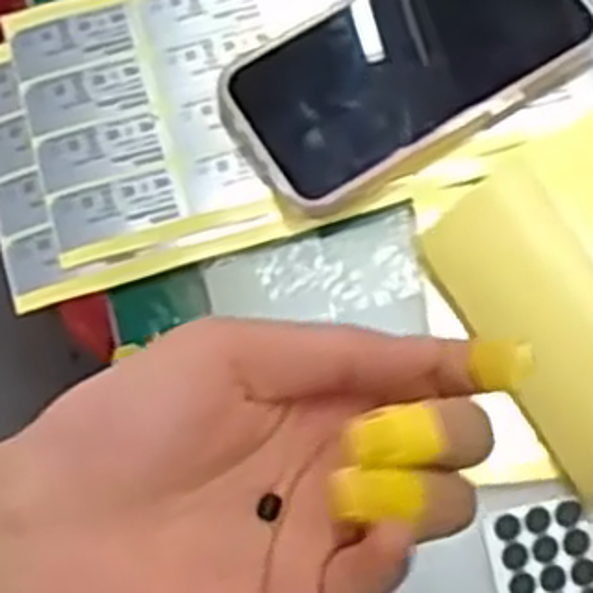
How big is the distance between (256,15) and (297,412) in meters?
0.253

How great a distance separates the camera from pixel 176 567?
278 millimetres

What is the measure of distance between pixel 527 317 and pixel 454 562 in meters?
0.095

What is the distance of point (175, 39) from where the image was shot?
1.655 ft

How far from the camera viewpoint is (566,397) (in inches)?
16.90

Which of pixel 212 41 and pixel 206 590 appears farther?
pixel 212 41

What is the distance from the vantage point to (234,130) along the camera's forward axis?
482 millimetres

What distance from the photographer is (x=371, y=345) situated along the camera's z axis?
0.290m

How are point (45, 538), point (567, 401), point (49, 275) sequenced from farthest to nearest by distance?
point (49, 275) → point (567, 401) → point (45, 538)

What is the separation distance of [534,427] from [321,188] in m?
0.125

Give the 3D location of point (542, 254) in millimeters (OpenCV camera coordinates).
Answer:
(91, -15, 435)

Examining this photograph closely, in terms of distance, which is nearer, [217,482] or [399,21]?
[217,482]

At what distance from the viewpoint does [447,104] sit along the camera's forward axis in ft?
1.559

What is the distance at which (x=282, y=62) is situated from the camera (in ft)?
1.601

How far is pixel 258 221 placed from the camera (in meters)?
0.473

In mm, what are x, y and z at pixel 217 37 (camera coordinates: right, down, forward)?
(-33, -107, 504)

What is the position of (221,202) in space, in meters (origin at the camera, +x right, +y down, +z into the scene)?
(-0.030, -0.037, 0.479)

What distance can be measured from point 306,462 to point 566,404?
0.535 feet

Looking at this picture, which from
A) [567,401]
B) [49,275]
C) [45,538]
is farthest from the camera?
[49,275]

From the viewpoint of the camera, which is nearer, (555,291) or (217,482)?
(217,482)

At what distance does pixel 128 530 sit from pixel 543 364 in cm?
20.8

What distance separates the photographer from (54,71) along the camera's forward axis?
502mm

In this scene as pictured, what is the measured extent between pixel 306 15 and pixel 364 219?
0.092m
